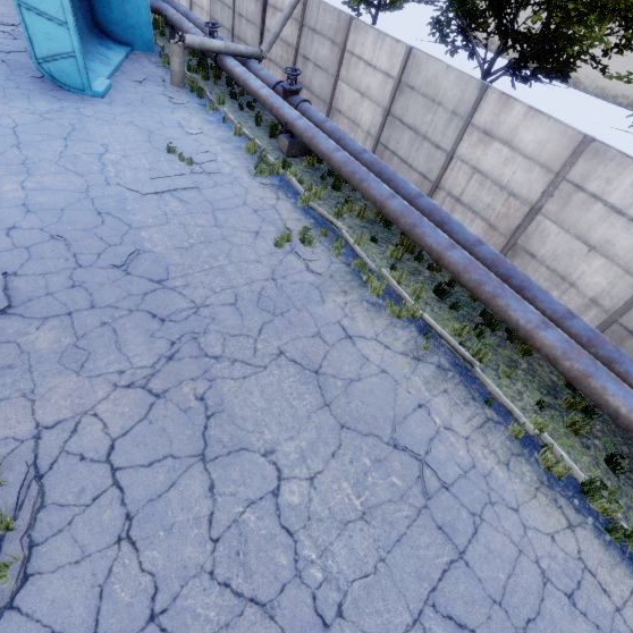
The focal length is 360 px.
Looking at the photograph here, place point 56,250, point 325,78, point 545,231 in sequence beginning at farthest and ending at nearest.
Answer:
point 325,78 → point 545,231 → point 56,250

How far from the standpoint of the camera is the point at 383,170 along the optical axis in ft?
31.9

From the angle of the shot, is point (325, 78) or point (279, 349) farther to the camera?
point (325, 78)

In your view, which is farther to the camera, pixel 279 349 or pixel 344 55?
pixel 344 55

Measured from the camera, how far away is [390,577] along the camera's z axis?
4.46m

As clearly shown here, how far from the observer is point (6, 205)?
7054mm

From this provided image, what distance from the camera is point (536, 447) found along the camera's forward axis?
245 inches

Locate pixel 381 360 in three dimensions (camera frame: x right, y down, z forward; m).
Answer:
(1.22, 0.79, 6.72)

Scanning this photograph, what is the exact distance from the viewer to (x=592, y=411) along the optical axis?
22.5ft

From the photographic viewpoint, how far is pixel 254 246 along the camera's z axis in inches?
317

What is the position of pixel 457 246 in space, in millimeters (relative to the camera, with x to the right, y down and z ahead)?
(3075, -1527, 7690)

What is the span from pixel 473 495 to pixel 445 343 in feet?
9.67

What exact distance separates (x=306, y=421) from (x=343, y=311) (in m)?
2.56

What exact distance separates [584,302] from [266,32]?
16551mm

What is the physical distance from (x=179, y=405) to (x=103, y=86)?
37.3 ft

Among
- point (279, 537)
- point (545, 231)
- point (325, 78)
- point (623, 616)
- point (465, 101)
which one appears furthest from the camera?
point (325, 78)

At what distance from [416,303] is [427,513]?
3840 millimetres

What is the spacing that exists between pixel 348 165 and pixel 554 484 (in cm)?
817

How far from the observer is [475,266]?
7.36 m

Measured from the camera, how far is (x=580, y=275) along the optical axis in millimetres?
8306

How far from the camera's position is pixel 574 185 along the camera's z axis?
787cm

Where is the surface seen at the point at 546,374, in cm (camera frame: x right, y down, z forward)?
(486, 122, 755)

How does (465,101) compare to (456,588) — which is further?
(465,101)
